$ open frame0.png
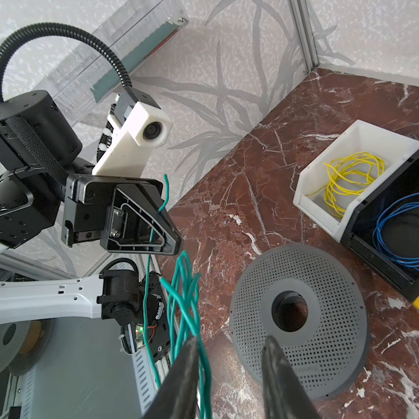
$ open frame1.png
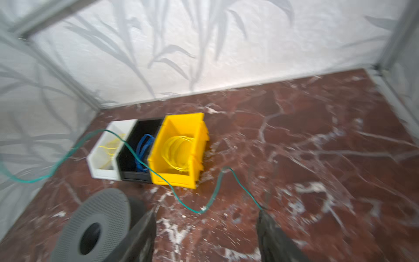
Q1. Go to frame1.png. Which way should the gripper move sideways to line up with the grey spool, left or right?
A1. left

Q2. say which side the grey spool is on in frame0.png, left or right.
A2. right

